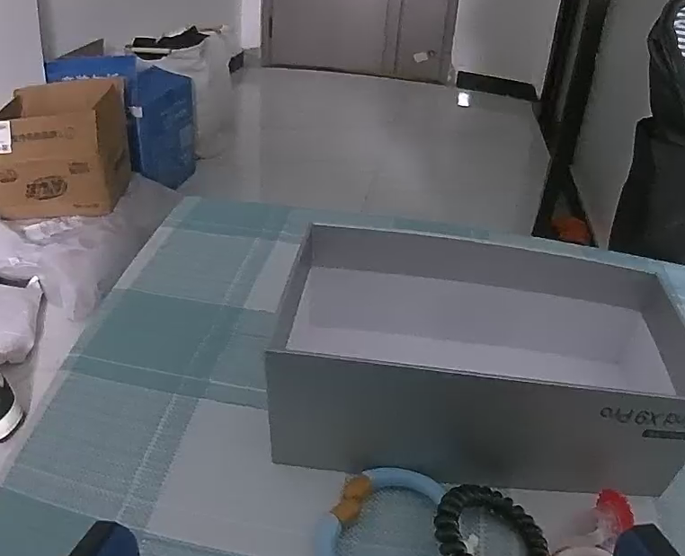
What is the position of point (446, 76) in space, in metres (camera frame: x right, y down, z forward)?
(0.451, -0.926, 2.372)

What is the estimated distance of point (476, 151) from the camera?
173.3cm

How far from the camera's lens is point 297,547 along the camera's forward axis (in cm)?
19.2

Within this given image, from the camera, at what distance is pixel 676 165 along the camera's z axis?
0.447 metres

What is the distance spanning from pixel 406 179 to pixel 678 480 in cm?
133.3

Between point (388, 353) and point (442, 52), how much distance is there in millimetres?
2324

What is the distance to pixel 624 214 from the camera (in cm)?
59.0

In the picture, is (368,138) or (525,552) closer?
(525,552)

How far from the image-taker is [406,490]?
0.215 metres

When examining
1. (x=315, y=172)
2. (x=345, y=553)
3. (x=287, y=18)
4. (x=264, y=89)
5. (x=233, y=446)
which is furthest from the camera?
(x=287, y=18)

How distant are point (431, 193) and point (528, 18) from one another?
4.202 feet

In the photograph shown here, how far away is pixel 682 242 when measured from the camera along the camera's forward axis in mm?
462

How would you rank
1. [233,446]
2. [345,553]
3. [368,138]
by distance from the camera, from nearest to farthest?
[345,553] < [233,446] < [368,138]

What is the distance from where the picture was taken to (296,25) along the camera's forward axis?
236.7cm

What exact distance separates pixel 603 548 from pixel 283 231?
0.936 ft

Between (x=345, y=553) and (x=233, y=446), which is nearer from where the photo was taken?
(x=345, y=553)

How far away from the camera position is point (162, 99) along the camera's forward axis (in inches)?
47.18

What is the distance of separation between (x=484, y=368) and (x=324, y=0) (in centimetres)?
239.8

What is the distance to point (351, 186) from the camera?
56.44 inches

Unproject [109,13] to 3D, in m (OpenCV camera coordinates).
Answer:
(-0.653, -0.773, 1.343)

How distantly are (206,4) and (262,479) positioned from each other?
2.128 m

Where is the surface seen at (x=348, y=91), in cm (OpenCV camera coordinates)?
(1.7, -77.3, 219.3)

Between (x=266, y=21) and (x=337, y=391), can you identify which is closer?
(x=337, y=391)
